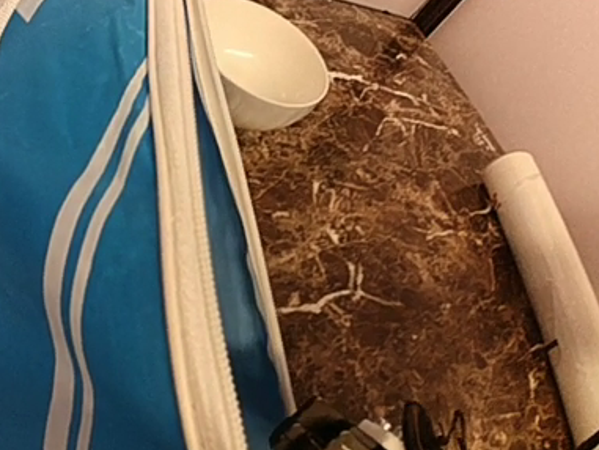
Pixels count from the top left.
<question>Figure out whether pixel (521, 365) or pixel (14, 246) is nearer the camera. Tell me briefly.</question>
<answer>Pixel (14, 246) is closer to the camera.</answer>
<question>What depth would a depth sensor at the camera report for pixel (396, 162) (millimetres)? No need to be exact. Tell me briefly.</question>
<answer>Somewhere near 523 mm.</answer>
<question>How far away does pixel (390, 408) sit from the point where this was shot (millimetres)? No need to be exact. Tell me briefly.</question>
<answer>About 354 mm from the camera.</answer>
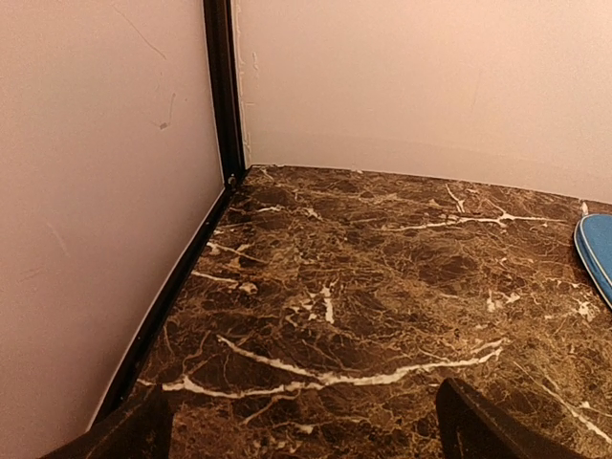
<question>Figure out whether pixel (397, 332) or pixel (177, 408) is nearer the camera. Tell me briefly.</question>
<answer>Pixel (177, 408) is closer to the camera.</answer>
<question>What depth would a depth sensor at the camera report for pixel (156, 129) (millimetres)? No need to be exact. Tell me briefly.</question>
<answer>Somewhere near 307 mm.</answer>
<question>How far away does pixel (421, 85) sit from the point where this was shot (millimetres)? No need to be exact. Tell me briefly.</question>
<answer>About 402 mm from the camera.</answer>
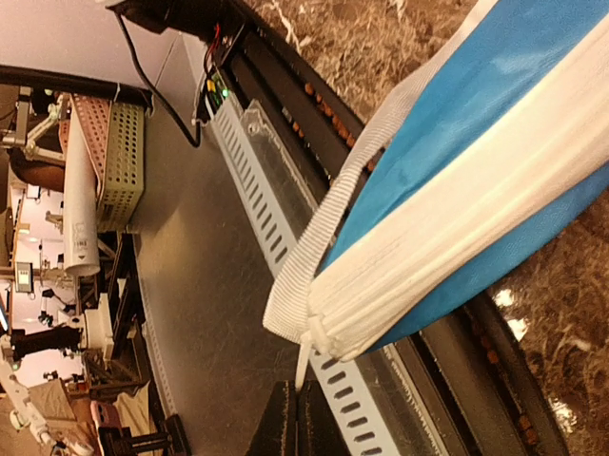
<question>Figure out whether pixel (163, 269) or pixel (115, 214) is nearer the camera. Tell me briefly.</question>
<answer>Pixel (163, 269) is closer to the camera.</answer>
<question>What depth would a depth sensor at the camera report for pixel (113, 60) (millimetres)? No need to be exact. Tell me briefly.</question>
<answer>Somewhere near 522 mm.</answer>
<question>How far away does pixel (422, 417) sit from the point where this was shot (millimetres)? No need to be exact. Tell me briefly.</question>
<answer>About 145 mm from the camera.</answer>
